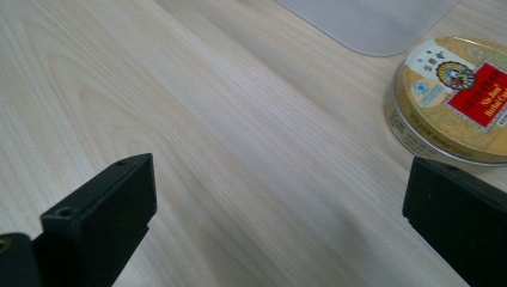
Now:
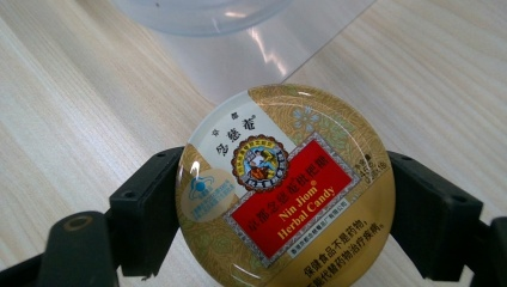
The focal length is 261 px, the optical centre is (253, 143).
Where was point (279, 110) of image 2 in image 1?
moved
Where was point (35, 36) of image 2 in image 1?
[183, 11]
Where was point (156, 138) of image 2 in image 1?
[310, 82]
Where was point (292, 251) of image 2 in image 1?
moved
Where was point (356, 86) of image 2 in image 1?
[493, 38]
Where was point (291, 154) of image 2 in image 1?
moved
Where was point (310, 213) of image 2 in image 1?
moved
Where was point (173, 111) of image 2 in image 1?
[323, 61]
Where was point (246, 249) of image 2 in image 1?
moved
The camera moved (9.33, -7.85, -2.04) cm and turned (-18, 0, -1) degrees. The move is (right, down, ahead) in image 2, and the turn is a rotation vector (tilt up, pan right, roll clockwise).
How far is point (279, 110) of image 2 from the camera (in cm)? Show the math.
In image 1: it moved, so can't triangulate
Depth ≈ 7.3 cm
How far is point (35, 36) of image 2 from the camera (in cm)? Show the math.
In image 1: (183, 11)
Lens distortion: small
Without the rotation = (183, 11) rotated by (18, 0, 1) degrees = (169, -118)
Shift in y = -118 - 36 = -154 px
Pixels from centre = -118 - 143 = -261 px
Depth = (focal length × move down - pixels from centre × move ahead) / shift = (261 × (-7.85) - (-261) × (-2.04)) / (-154) = (-2048.85 - 532.44) / (-154) = -2581.29 / (-154) = 16.8 cm
